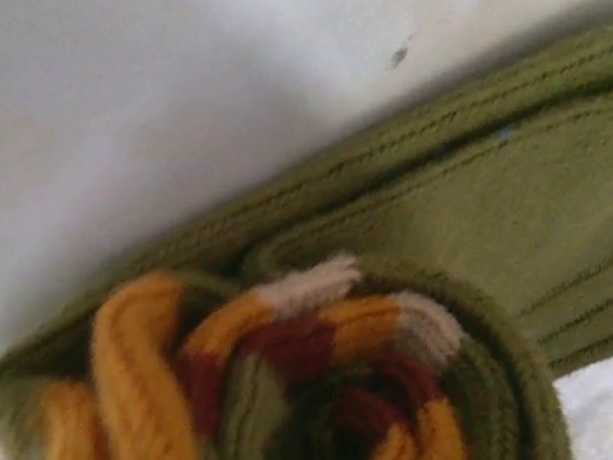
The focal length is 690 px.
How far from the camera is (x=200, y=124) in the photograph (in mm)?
69

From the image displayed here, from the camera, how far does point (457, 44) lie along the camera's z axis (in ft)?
0.275

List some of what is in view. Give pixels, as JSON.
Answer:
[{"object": "olive green sock", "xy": [369, 440]}]

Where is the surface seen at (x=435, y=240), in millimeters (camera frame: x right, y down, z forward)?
(17, 2, 95)

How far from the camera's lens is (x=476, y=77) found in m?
0.090

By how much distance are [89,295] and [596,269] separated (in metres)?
0.088

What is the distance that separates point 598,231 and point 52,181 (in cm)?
8.6

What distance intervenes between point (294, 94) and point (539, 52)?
0.036 metres

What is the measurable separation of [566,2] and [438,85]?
20 millimetres

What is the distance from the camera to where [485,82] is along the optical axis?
3.48 inches

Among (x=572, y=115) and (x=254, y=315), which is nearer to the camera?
(x=254, y=315)

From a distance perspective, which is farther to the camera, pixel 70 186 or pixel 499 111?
pixel 499 111

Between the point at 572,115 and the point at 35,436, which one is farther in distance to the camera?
the point at 572,115

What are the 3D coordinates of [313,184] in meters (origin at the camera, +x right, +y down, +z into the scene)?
(0.001, -0.005, 0.081)

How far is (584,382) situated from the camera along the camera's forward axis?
0.738ft

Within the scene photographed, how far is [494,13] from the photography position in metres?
0.084

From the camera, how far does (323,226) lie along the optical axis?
0.083m

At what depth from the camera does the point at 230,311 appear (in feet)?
0.237
